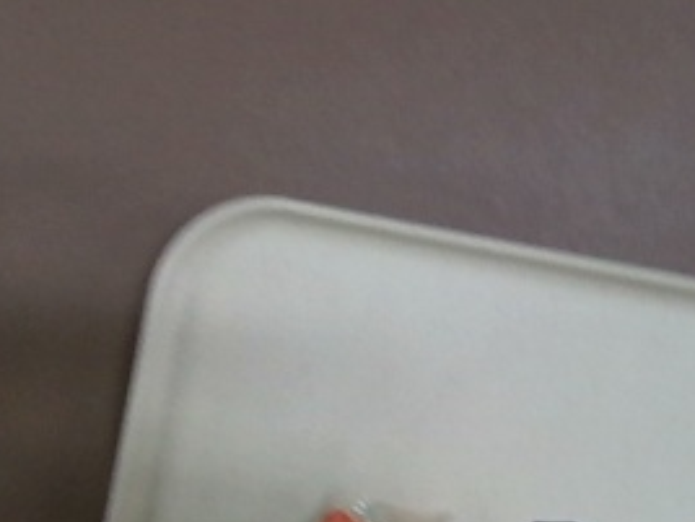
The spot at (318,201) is 0.0 centimetres above the table.
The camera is 30.1 centimetres above the table.
